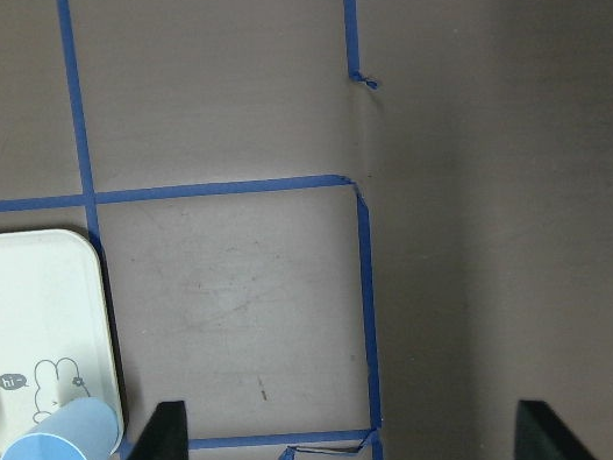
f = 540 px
[request] In this photo, does pixel 364,243 lie less than 37 cm from the point the shot was taken from?
[reply] No.
[request] In this picture, how far from the camera is pixel 455,104? (in cm) Leave out the unit.
[reply] 45.3
[request] Judging from the image, how far is pixel 610,340 from pixel 27,452? (in cm) Leave out the unit.
[reply] 51.9
[request] From where this photo was taken, how far away is pixel 504,267? (in cm) Leave out the unit.
[reply] 47.5
[request] If you stretched a string from pixel 305,380 straight to pixel 455,104, how long would it be? (in cm) Leave out the unit.
[reply] 28.0
[request] From where this photo was taken, how far away is pixel 305,380? (in cm) Leave out the unit.
[reply] 50.1
[request] Kindly provide the distance between pixel 504,267 and pixel 364,243. (in cm) Leave out the unit.
[reply] 12.5
